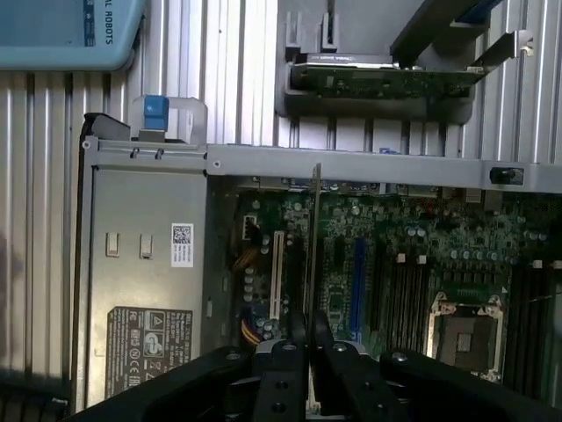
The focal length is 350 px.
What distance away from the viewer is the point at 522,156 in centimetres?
37.1

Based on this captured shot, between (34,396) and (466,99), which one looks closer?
(466,99)

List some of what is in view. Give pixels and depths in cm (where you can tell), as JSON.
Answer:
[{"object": "green motherboard", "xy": [404, 229], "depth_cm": 35.0}, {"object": "ram", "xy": [313, 247]}, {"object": "processor socket", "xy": [461, 330], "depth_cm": 35.2}]

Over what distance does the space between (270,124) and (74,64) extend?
198 millimetres

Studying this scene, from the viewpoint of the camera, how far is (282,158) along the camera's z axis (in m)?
0.196

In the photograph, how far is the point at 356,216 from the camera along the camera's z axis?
35.0cm

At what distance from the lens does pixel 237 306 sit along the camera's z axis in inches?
13.65

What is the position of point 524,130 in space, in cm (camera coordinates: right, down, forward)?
(26.5, -9.2, 37.1)

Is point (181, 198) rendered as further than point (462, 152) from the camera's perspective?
No

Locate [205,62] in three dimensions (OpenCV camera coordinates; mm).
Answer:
(-79, -160, 362)

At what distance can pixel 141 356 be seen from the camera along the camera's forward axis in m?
0.204

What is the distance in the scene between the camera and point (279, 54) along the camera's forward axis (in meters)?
0.358

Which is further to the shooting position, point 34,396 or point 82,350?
point 34,396

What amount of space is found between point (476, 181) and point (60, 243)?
38.8 centimetres

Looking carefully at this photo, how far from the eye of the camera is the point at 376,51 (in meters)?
0.354

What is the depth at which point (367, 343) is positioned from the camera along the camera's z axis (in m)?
0.353

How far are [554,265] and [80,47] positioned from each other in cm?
50.7

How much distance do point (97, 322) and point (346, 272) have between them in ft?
0.756
